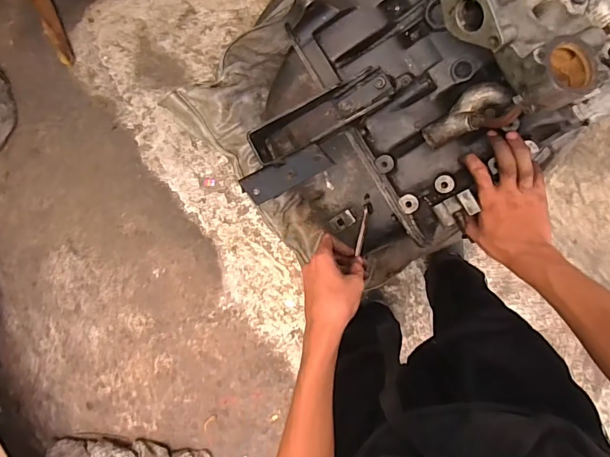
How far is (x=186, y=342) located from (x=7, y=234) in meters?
0.673

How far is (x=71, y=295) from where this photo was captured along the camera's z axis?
1310mm

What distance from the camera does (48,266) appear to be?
129.5 centimetres

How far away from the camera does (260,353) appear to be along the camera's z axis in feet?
4.244

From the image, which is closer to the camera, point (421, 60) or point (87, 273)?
point (421, 60)

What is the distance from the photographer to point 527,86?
0.425 metres

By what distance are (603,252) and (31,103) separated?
5.820ft

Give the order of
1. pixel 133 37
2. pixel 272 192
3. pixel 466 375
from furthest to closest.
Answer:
pixel 133 37
pixel 466 375
pixel 272 192

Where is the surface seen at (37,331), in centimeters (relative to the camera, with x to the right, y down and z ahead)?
(-85.5, 32.4, 131.7)

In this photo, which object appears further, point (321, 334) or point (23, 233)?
point (23, 233)

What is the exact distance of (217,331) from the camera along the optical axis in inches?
50.58

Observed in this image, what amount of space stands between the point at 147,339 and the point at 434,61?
1.146 meters

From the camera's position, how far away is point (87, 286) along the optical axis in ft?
4.281

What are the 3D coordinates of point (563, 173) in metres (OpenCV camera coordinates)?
(0.737, -0.162, 1.240)

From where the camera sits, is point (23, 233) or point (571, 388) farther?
point (23, 233)

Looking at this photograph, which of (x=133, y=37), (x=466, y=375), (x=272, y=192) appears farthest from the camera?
(x=133, y=37)

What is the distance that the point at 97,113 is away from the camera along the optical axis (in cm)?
128.6

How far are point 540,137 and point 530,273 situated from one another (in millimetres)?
164

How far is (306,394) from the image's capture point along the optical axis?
448mm

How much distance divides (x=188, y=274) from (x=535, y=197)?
1002mm

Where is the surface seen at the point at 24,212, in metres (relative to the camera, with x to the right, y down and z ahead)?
(-0.901, -0.054, 1.298)

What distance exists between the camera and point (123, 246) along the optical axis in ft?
4.258

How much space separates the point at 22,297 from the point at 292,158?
1264 mm
